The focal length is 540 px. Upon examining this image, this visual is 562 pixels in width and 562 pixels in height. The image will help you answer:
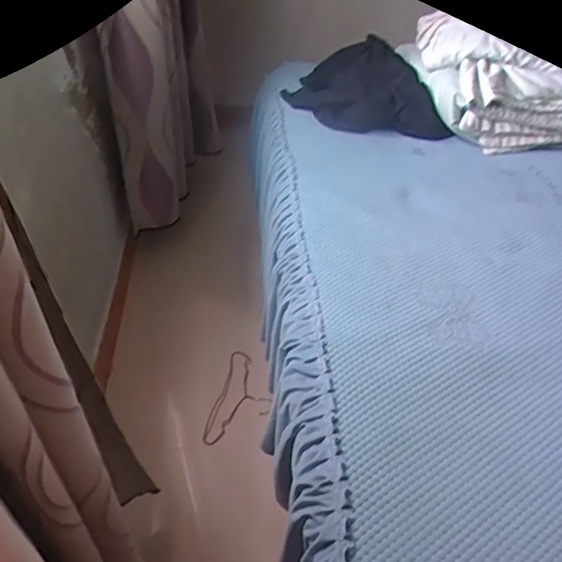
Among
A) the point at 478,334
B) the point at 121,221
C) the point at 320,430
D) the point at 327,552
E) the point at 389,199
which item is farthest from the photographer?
the point at 121,221

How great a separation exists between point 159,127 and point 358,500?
1.078 m

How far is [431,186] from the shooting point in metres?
1.093

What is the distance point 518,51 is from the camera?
3.989 ft

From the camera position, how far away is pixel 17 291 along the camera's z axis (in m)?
0.452

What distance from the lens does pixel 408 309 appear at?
85.1 centimetres

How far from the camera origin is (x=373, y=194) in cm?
107.8

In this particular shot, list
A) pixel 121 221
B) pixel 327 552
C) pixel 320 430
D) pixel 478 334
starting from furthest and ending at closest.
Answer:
1. pixel 121 221
2. pixel 478 334
3. pixel 320 430
4. pixel 327 552

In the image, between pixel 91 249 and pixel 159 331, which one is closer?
pixel 91 249

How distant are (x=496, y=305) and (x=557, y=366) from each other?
126mm

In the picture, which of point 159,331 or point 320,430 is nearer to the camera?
point 320,430

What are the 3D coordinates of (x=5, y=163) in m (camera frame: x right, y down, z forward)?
(-0.459, -0.195, 0.898)

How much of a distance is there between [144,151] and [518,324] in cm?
101.0

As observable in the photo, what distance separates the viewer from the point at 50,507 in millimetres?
611

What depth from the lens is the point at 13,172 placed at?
36.56 inches

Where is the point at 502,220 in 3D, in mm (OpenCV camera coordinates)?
(404, -111, 984)

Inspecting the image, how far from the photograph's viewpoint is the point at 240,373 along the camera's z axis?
4.387 feet

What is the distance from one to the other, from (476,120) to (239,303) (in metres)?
0.803

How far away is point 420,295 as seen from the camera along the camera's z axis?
2.855 feet

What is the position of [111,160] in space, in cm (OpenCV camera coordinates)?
(-44.6, -31.6, 141.6)

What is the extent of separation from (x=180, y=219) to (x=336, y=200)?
751mm

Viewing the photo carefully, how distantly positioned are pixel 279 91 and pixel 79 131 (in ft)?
1.617
